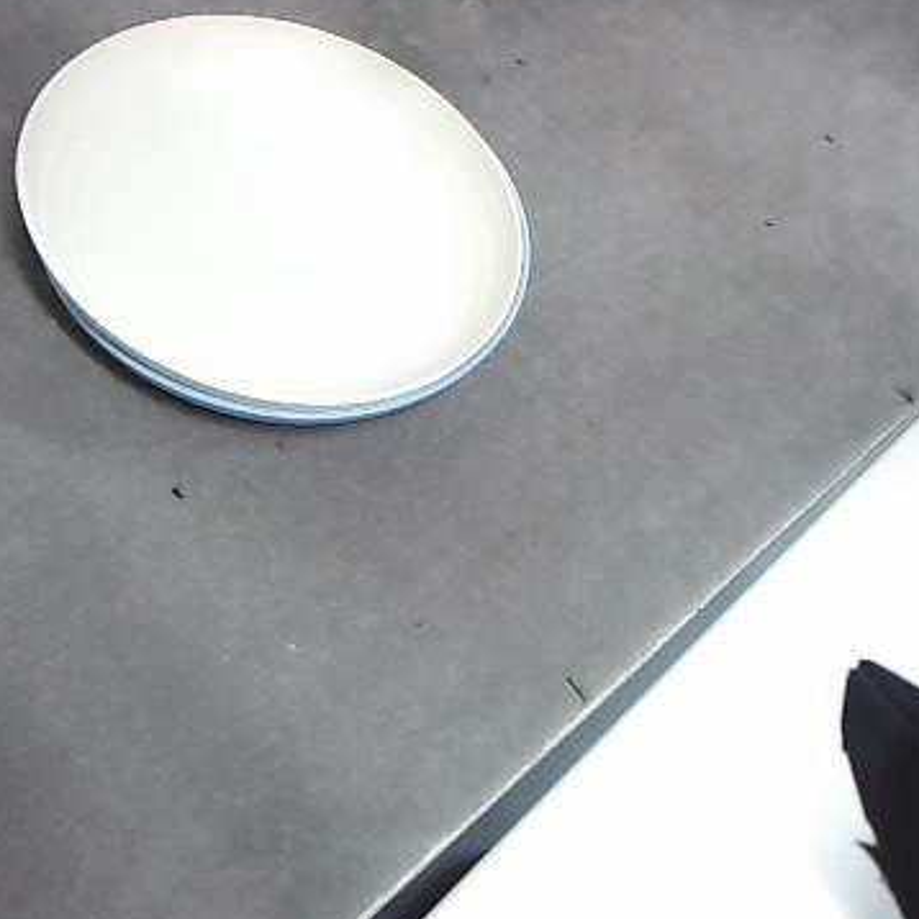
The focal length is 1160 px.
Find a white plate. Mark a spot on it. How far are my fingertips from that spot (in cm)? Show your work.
Where the fingertips would meet: at (426, 698), depth: about 12.3 cm
White plate: at (257, 206), depth: about 49.0 cm
Ahead = object depth - fingertip depth = 49.0 - 12.3 = 36.7 cm
Right of the fingertips: about -6.8 cm
Down from the fingertips: about -11.9 cm
Total distance = sqrt(ahead^2 + right^2 + down^2) = sqrt(36.7^2 + (-6.8)^2 + (-11.9)^2) = 39.2 cm
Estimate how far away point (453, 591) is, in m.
0.42
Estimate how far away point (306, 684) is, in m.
0.39
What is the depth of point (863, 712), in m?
0.12
